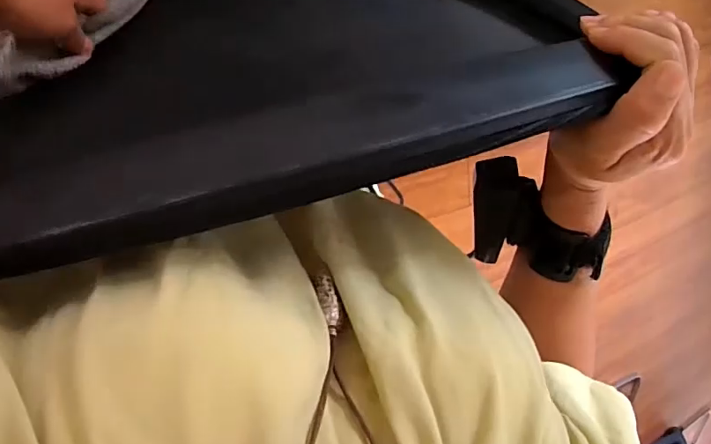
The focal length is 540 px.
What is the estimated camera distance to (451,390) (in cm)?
19.1

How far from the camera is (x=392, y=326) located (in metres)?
0.21

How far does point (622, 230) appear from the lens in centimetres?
202.8

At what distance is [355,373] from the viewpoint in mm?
200

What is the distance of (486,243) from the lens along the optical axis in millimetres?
361

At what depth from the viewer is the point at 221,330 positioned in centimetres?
15.9
